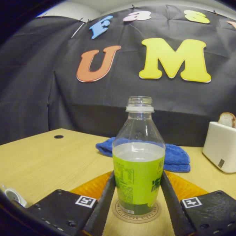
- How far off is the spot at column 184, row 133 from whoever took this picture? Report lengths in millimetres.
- 443 mm
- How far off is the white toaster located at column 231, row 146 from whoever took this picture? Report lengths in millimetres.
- 188 mm
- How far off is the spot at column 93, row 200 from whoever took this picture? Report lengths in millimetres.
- 64 mm
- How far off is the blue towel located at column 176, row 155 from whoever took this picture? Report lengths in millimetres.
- 316 mm
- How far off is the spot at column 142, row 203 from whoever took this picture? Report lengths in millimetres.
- 100 mm
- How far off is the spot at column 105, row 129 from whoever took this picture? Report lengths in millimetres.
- 639 mm
